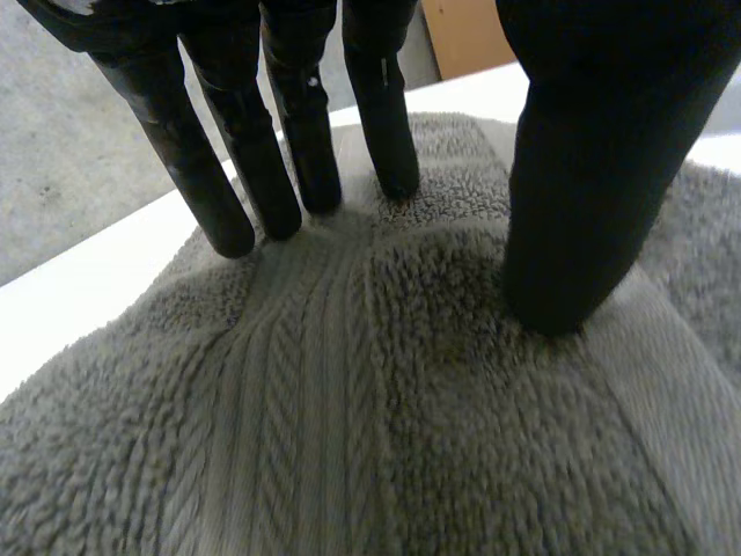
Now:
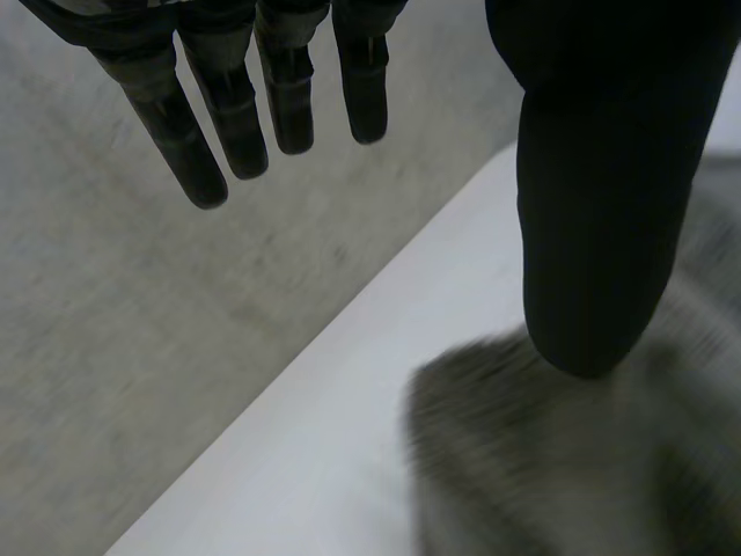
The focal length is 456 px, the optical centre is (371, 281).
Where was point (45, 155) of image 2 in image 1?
out of view
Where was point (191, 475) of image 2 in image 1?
out of view
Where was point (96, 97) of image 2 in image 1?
out of view
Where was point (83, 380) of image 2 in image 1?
out of view
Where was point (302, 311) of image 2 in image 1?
out of view
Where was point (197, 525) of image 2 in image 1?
out of view
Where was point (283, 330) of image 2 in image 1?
out of view
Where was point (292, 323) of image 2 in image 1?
out of view
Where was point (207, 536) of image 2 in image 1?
out of view
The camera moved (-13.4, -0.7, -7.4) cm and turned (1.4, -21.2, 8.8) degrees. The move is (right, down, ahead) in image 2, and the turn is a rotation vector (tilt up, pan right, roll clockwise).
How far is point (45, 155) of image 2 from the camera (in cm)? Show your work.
In image 1: out of view, so can't triangulate
Estimated depth ≈ 58.4 cm
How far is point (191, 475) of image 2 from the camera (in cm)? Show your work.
In image 1: out of view, so can't triangulate
Estimated depth ≈ 60.8 cm
